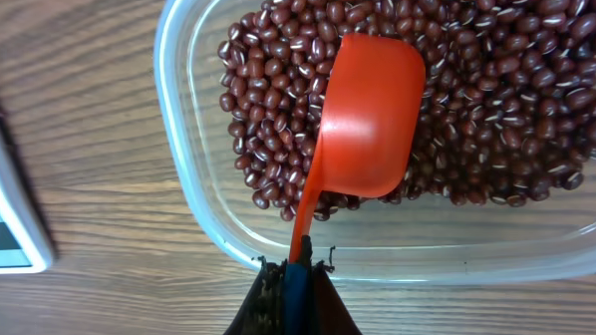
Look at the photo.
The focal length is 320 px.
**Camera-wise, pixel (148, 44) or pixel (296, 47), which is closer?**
pixel (296, 47)

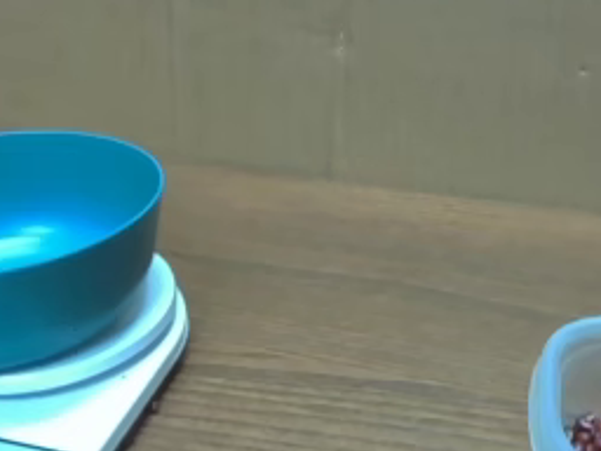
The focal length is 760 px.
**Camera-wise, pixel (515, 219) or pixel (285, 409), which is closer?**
pixel (285, 409)

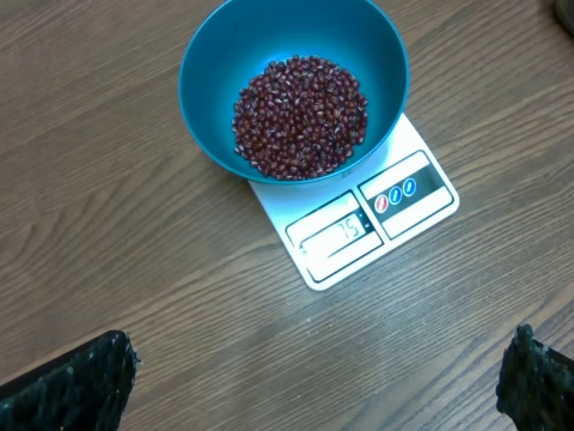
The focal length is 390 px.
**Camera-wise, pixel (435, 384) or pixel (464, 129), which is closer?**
pixel (435, 384)

